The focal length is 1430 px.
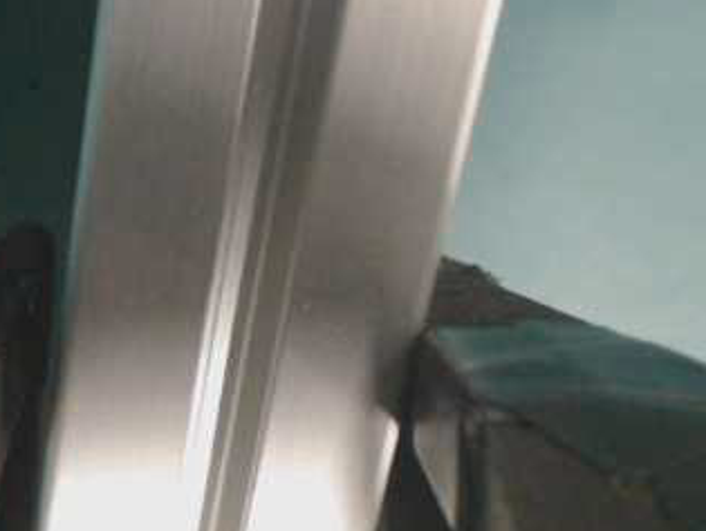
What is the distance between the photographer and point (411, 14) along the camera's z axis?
0.360 ft

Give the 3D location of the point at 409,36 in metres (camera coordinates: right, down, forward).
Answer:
(0.004, -0.018, 0.110)

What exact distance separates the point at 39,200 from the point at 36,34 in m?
0.024

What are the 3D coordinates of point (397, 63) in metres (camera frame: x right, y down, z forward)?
(0.004, -0.016, 0.111)

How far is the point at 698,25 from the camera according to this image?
0.181 metres

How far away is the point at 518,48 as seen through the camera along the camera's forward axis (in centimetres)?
17.9

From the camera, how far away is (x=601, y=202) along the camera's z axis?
191 mm

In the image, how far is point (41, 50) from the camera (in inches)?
6.80

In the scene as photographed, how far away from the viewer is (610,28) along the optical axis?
180 mm

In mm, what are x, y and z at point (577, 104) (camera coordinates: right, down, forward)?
(28, -21, 184)

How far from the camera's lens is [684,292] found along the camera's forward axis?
0.648ft

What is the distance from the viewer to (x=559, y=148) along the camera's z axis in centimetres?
18.7

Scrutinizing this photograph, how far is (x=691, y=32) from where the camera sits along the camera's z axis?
181mm
